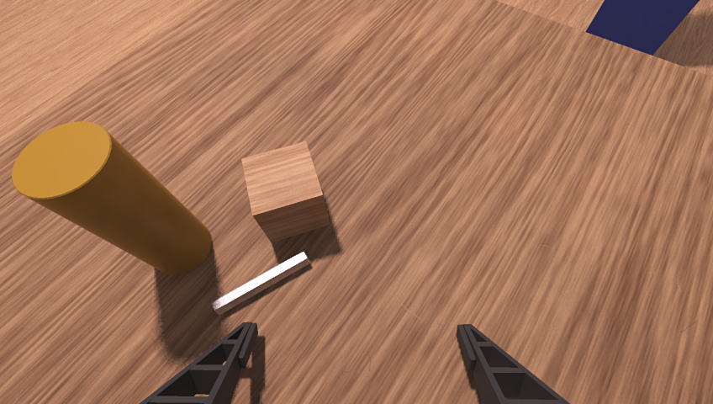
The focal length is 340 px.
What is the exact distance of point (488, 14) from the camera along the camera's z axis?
10.06 inches

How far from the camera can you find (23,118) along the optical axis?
3.580 feet

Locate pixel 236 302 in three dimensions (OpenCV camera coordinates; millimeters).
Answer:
(-55, 46, 157)

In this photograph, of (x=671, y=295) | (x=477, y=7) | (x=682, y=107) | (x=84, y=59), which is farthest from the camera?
(x=84, y=59)

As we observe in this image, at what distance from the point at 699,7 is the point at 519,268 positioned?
5.670ft

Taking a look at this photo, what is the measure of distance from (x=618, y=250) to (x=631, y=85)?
0.119 meters

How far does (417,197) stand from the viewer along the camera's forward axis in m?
0.185

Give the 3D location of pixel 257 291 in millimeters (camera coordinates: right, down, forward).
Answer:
(-46, 42, 160)

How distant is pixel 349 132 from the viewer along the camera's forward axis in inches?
8.17

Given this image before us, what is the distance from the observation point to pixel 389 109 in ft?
0.705

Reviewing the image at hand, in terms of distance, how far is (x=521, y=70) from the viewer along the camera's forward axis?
227mm

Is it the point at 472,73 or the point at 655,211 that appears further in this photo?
the point at 472,73

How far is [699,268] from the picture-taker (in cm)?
16.1

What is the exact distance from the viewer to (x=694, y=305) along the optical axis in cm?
15.4

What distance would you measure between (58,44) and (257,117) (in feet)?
5.126

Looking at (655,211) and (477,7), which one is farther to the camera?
(477,7)
